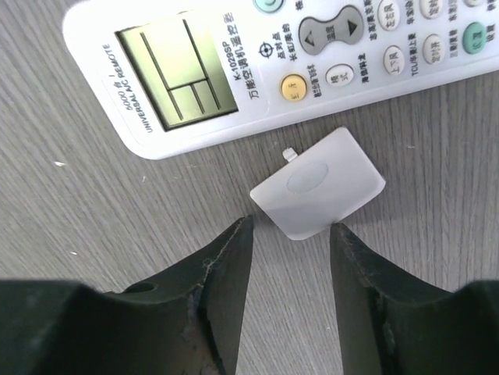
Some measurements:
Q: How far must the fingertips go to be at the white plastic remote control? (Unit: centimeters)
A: 8 cm
